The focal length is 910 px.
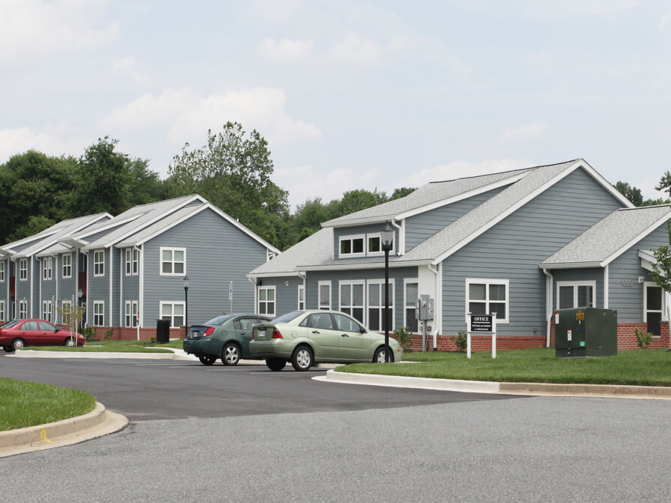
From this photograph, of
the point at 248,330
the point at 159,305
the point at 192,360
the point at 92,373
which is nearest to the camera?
the point at 92,373

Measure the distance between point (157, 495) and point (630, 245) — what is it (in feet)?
85.5

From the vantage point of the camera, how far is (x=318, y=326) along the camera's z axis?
2376cm

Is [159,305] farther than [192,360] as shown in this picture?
Yes

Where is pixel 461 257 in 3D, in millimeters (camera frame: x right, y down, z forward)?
(4400, 195, 31682)

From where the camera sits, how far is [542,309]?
3329cm

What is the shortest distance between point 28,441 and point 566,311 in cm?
1651

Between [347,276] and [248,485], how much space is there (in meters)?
27.2

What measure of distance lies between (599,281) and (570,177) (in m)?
5.42

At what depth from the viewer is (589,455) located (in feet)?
30.9

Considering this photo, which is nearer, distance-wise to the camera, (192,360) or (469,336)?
(469,336)

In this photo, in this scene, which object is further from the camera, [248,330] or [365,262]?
[365,262]

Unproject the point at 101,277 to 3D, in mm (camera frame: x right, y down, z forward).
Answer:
(-13898, 1533, 54424)

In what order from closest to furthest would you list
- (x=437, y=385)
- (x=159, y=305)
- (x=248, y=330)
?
(x=437, y=385), (x=248, y=330), (x=159, y=305)

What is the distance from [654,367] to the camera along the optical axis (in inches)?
744

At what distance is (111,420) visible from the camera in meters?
12.7

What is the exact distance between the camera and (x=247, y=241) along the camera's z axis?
2172 inches

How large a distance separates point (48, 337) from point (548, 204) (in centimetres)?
2274

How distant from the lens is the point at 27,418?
11.3 m

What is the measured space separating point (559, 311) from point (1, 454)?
56.0 feet

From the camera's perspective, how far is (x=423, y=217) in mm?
34200

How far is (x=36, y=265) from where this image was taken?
65.1m

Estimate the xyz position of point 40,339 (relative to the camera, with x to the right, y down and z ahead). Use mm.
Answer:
(-13150, 3947, 40847)
